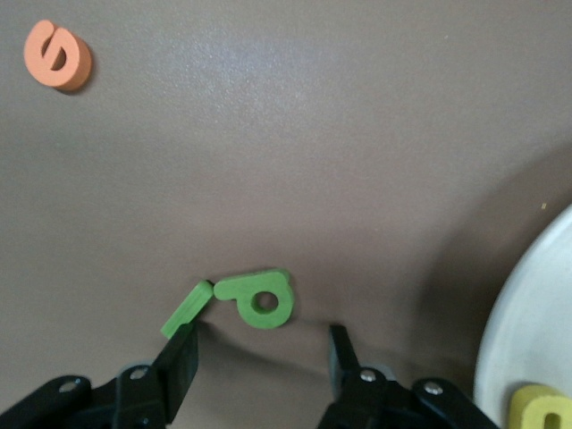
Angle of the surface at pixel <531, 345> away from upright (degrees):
77°
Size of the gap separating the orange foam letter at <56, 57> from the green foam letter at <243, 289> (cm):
10.5 cm
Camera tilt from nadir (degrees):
9°
